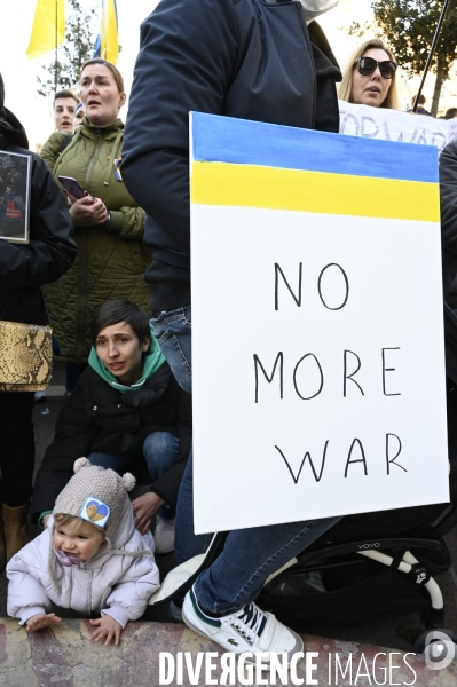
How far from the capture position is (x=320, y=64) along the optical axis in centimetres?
123

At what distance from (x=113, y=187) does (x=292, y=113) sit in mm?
1542

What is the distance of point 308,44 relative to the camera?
3.79 ft

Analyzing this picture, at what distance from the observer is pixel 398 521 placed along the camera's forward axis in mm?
1438

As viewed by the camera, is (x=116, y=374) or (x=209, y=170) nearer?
(x=209, y=170)

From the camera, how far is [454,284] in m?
1.46

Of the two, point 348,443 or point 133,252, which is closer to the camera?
point 348,443

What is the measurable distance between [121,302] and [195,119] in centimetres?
127

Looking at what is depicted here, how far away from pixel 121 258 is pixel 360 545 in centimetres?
162

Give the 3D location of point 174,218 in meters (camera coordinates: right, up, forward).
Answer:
(-0.09, 0.22, 1.06)

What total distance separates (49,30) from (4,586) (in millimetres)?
4361

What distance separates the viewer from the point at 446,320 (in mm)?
1256

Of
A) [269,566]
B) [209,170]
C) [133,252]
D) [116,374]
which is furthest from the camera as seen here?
[133,252]

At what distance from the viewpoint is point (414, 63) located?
4.57 m

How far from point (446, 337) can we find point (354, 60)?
1628 millimetres

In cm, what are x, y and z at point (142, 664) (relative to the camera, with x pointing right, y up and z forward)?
(-19, -72, 134)

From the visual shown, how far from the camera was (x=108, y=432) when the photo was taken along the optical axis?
80.4 inches

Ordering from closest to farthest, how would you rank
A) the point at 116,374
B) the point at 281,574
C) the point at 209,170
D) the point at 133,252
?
the point at 209,170 → the point at 281,574 → the point at 116,374 → the point at 133,252

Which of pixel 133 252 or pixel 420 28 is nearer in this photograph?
pixel 133 252

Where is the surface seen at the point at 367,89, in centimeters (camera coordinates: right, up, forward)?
(56, 103, 243)

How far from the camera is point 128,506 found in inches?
66.4

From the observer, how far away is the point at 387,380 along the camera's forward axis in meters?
1.05

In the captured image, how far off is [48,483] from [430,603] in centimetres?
114
